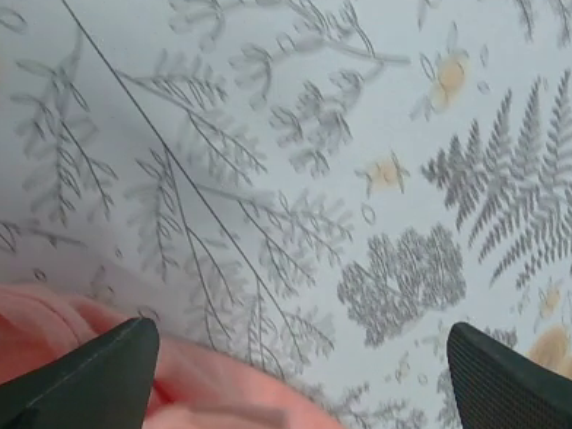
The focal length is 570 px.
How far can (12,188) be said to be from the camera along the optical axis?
154 mm

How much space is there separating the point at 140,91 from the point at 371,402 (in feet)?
0.56

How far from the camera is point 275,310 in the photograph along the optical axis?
0.689 ft

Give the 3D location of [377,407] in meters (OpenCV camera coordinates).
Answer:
(0.042, 0.090, 0.258)

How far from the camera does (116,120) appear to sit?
0.532 ft

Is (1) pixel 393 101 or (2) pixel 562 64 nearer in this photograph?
(1) pixel 393 101

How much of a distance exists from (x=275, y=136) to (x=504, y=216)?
129 mm

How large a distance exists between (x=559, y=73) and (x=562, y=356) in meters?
0.17

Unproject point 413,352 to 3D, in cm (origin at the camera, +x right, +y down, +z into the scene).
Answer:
(5.9, 6.4, 25.9)

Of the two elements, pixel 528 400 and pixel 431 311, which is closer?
pixel 528 400

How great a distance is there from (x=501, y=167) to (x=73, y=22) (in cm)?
18.1

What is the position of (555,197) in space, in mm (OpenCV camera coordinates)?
(132, -8, 278)

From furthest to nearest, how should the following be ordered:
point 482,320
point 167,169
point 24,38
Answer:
1. point 482,320
2. point 167,169
3. point 24,38

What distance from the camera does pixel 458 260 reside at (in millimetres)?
255

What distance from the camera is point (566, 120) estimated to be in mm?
264

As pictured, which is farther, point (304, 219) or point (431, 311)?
point (431, 311)

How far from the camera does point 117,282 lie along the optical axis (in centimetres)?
17.6

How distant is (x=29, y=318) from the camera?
0.480 feet

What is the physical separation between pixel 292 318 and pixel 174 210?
0.07 m

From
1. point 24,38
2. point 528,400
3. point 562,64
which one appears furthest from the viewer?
point 562,64

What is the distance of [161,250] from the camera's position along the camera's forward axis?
180 millimetres

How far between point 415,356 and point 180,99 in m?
0.16

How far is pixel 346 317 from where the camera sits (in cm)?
23.0
